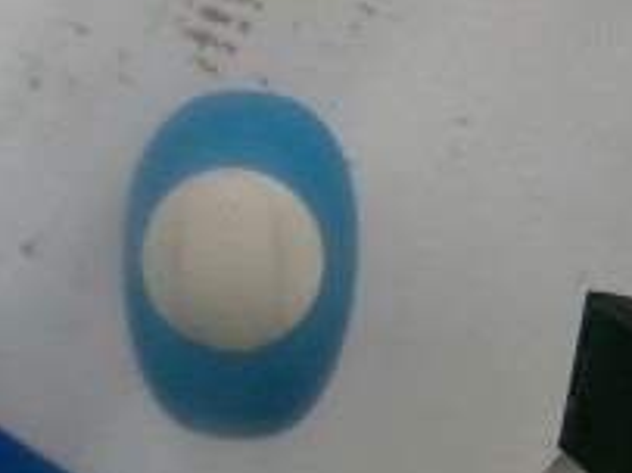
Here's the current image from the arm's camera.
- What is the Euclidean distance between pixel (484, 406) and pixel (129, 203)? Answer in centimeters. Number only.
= 18.6
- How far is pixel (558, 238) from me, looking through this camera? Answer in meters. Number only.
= 0.317
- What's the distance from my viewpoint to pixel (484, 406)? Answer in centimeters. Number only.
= 32.0
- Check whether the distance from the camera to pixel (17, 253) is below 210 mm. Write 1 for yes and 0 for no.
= 0
